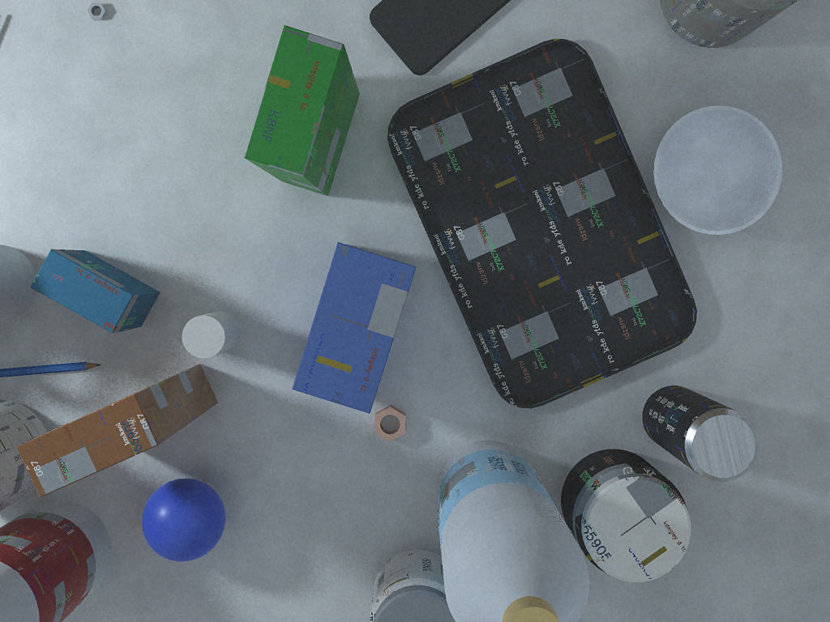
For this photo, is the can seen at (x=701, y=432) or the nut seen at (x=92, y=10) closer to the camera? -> the can
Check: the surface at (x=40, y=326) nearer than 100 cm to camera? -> yes
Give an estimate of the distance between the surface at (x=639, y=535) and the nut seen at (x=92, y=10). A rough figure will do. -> 61 cm
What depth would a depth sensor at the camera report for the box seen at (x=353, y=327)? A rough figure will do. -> 72 cm
